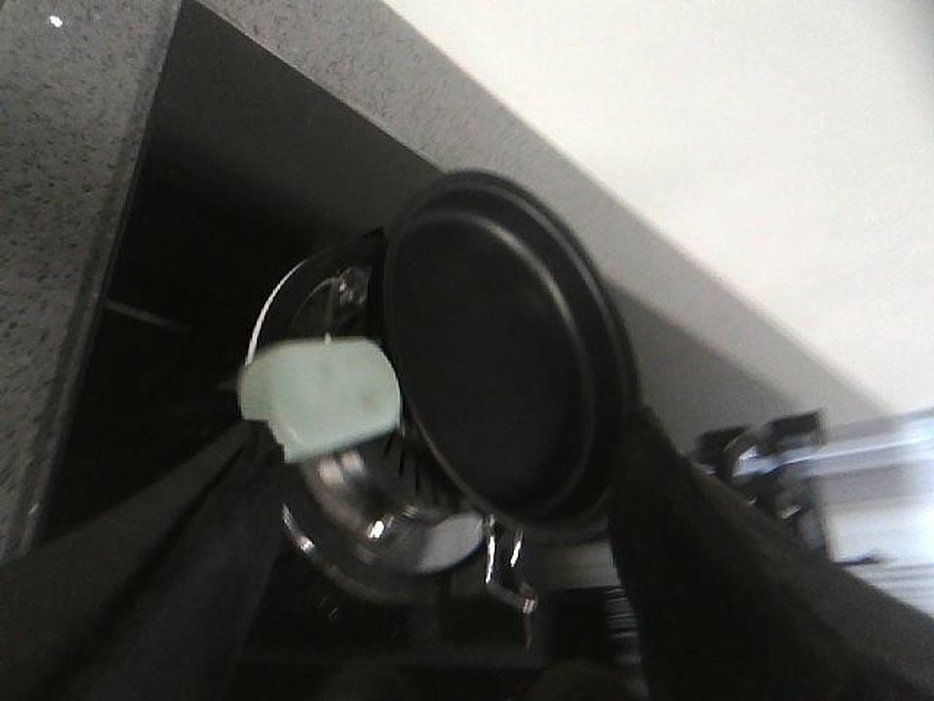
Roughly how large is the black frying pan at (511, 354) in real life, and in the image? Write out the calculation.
Real span ≈ 16.6 cm
Edge pixels: (428, 188), (595, 532)
Span in the image = √((595 − 428)² + (532 − 188)²) = 382 px
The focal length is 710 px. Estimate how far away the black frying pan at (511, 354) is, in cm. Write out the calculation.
Depth = focal length × real span ÷ span in the image = 710 × 16.6 ÷ 382 = 30.9 cm
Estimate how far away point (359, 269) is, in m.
0.36
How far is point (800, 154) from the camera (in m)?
0.58
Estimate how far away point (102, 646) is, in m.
0.06
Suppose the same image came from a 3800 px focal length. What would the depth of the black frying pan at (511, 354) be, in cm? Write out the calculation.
Depth = focal length × real span ÷ span in the image = 3800 × 16.6 ÷ 382 = 165.1 cm
